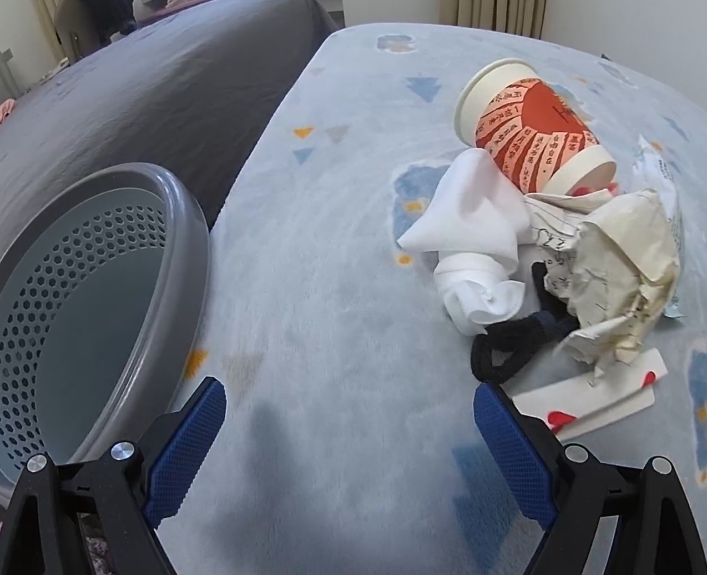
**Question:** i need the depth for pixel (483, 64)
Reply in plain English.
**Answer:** Measured from the camera, pixel (483, 64) is 29.6 centimeters away.

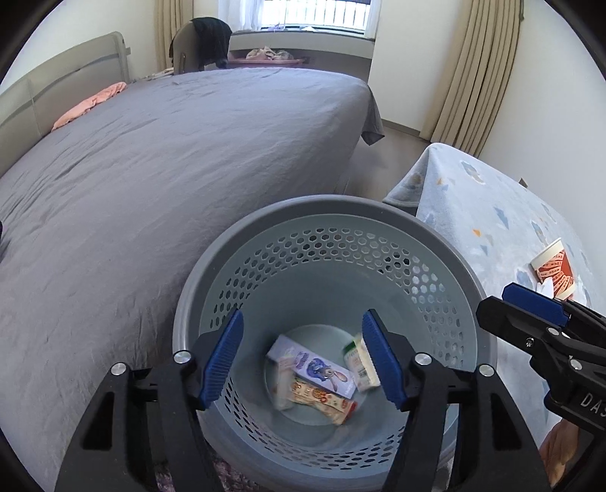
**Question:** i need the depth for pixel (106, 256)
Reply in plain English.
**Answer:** Measured from the camera, pixel (106, 256) is 15.6 centimeters away.

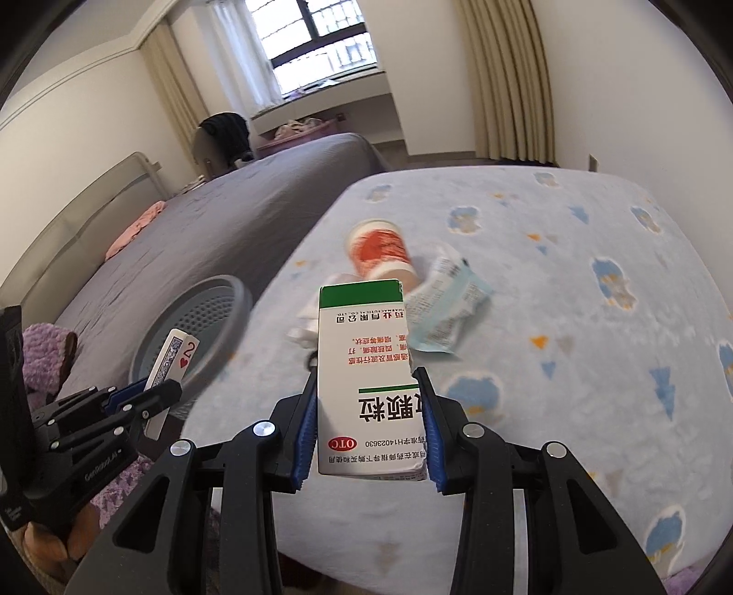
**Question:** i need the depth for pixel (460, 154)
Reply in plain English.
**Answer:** Measured from the camera, pixel (460, 154) is 169.6 centimeters away.

